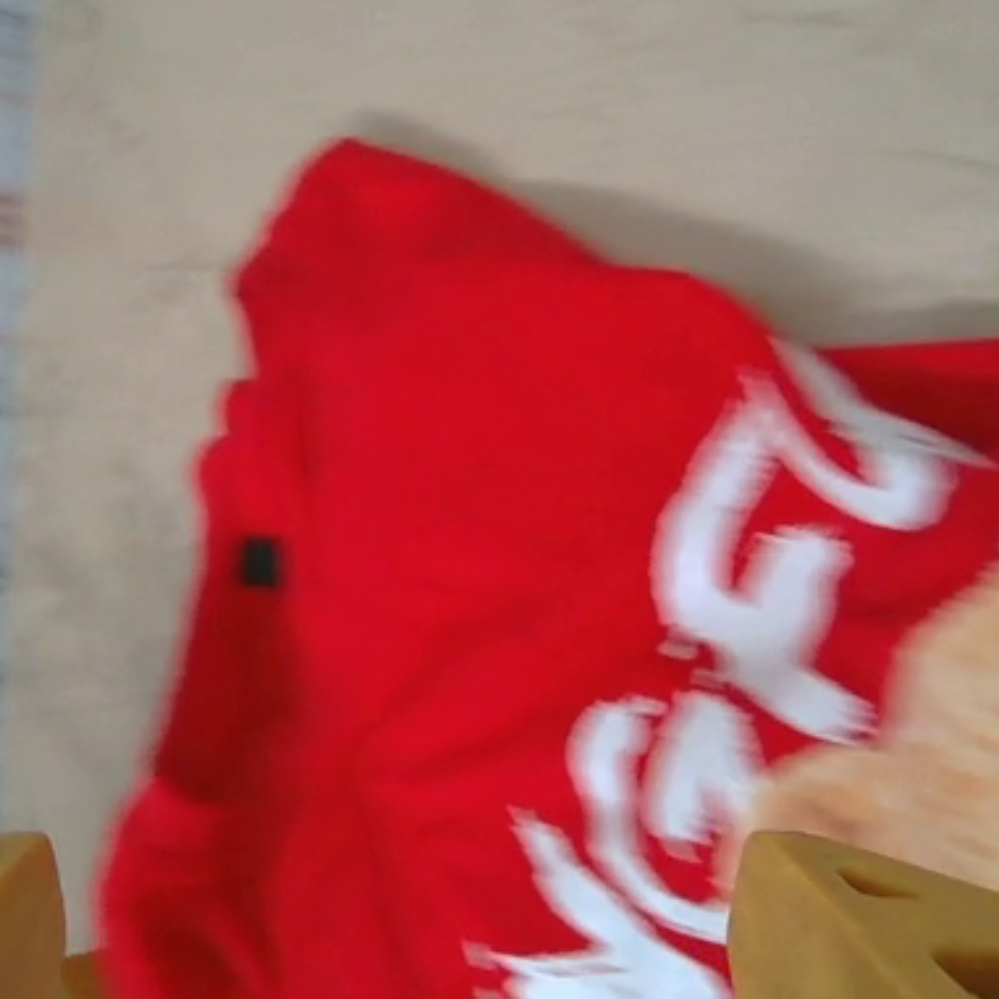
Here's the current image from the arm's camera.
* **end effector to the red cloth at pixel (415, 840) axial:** 13cm
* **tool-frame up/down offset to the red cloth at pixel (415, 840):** down: 13cm
